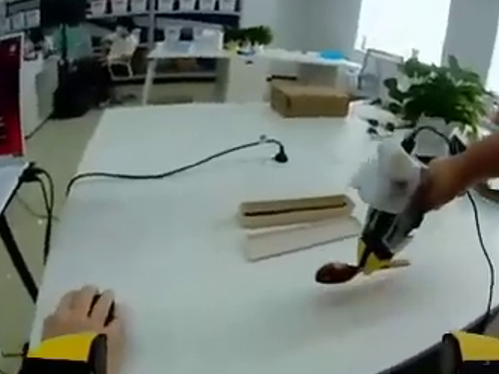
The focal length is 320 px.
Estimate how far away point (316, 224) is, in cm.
61.6
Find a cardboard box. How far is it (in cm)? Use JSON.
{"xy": [292, 99], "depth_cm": 118.5}
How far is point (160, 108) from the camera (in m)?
1.167
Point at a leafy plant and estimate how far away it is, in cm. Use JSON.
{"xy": [445, 92], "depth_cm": 103.0}
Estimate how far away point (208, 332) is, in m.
0.375
